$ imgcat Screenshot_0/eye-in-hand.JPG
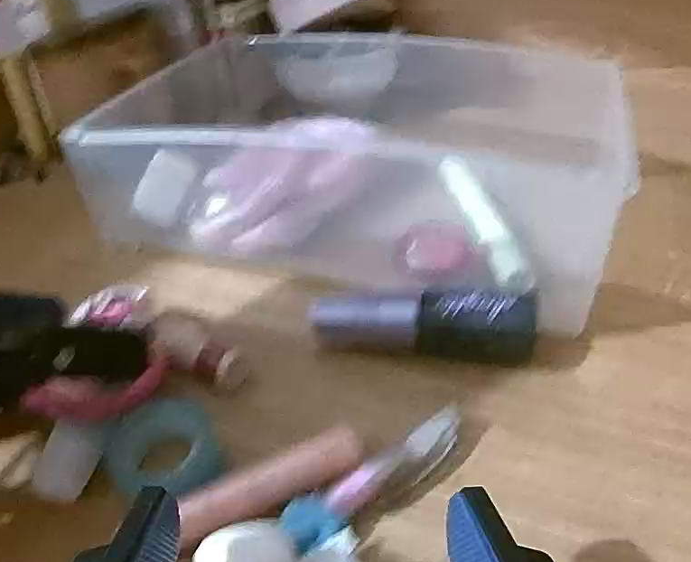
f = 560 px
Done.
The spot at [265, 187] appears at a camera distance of 0.231 m.
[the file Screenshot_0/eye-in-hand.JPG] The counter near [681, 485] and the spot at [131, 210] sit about 0.276 m from each other.
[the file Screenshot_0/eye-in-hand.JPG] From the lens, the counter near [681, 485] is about 0.157 m away.
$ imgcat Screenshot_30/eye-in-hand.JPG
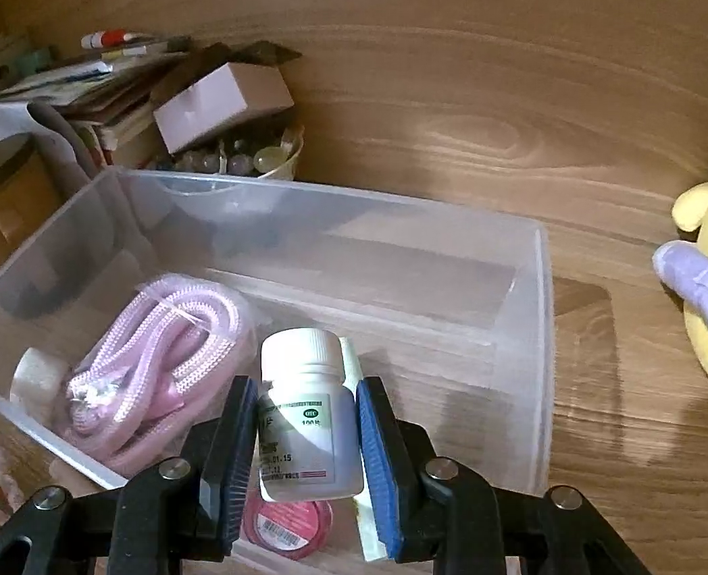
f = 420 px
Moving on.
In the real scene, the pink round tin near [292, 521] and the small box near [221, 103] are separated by 0.230 m, point to point.
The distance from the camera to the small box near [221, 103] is 0.230 m.
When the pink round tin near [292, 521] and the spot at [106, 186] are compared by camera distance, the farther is the spot at [106, 186].
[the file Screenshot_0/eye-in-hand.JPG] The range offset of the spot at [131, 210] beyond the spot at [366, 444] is 0.089 m.
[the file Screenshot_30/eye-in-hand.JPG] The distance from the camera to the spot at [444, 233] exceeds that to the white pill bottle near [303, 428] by 0.091 m.
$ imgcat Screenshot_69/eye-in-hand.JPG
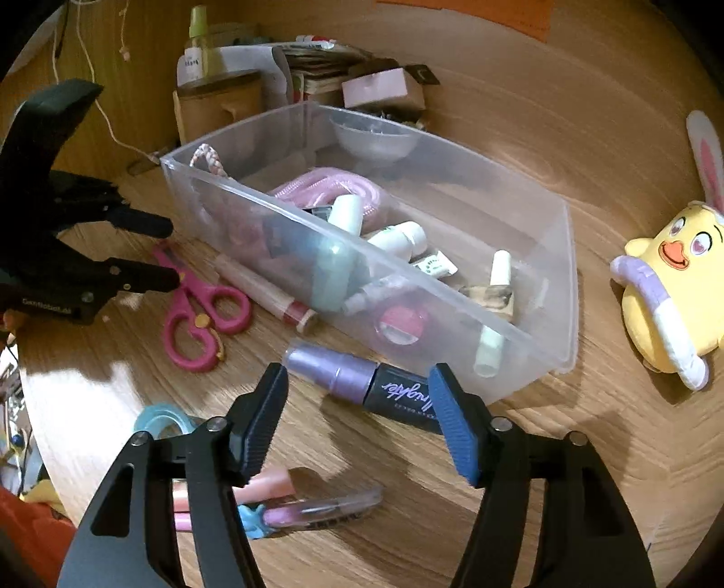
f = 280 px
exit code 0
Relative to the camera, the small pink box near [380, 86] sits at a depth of 0.222 m.
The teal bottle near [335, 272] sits 0.122 m from the camera.
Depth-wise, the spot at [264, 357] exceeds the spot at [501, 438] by 0.084 m.
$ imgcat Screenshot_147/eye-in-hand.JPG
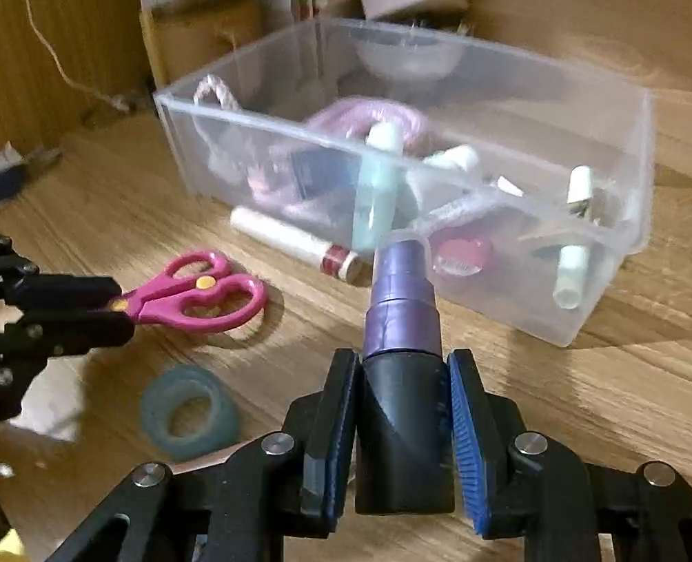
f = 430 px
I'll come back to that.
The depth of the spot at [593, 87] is 0.211 m.
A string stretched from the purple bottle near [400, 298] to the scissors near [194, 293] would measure 0.119 m.
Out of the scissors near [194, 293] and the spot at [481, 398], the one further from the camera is the scissors near [194, 293].
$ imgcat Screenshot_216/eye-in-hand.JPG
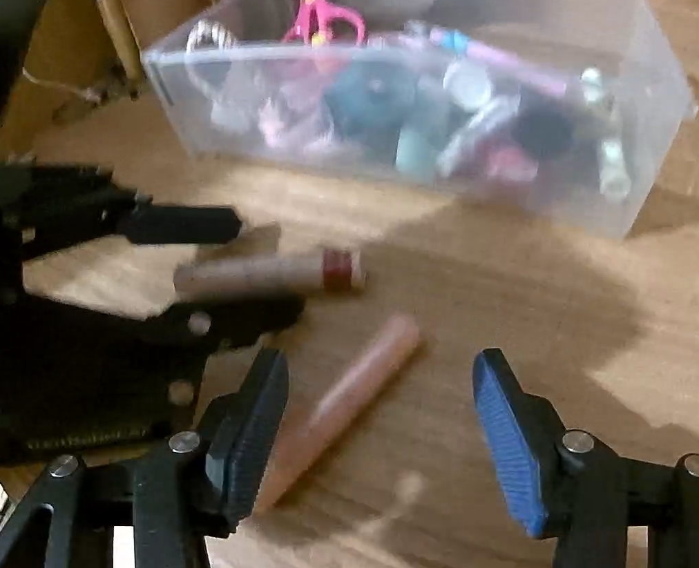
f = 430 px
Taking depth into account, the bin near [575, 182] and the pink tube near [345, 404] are 0.123 m apart.
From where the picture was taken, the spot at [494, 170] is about 0.166 m away.
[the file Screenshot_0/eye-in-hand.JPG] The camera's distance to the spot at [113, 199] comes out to 0.271 m.
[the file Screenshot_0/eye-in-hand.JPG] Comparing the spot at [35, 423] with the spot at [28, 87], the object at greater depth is the spot at [28, 87].
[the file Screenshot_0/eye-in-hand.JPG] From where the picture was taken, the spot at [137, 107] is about 0.291 m away.
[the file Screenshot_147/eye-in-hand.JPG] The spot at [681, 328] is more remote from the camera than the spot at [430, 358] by 0.059 m.
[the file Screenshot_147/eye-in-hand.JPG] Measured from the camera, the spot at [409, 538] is 0.132 m away.
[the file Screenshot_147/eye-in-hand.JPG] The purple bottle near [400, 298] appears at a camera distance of 0.123 m.
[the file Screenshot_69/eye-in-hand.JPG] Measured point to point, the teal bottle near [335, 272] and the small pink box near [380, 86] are 0.229 m apart.
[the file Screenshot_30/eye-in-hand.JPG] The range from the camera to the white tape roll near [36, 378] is 0.155 m.
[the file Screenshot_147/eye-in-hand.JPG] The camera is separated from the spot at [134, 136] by 0.355 m.
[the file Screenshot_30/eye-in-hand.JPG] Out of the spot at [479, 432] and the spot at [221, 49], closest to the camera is the spot at [479, 432].
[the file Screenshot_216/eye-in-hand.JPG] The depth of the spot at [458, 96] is 0.143 m.
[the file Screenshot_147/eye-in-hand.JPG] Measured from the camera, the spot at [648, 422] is 0.143 m away.
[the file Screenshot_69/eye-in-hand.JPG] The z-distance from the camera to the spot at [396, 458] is 0.122 m.
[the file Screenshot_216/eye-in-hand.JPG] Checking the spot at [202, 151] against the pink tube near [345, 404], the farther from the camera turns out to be the spot at [202, 151].
